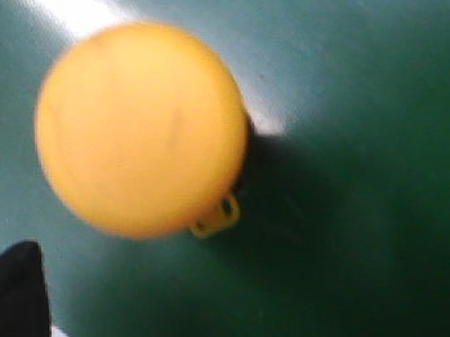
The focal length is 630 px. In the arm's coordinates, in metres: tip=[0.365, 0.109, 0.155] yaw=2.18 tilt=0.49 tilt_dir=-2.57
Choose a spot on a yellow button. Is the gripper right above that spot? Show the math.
Yellow button: pixel (141, 125)
Going straight down, the gripper lands at: (258, 253)
Error right in the picture: about -0.021 m
Error up in the picture: about 0.028 m
Picture right, in the arm's axes = (cos(yaw), sin(yaw)) = (cos(2.18), sin(2.18)) = (-0.572, 0.820)
Picture up, in the arm's axes = (-sin(yaw), cos(yaw)) = (-0.820, -0.572)
Move = error right * picture right + error up * picture up = -0.021 * (-0.572, 0.820) + 0.028 * (-0.820, -0.572) = (-0.011, -0.033) m
New position = tip + move = (0.365, 0.109) + (-0.011, -0.033) = (0.354, 0.076) m
Length of the move = sqrt((-0.011)^2 + (-0.033)^2) = 0.035 m
Lined up (within 0.02 m)? 0.035 >= 0.02, so no
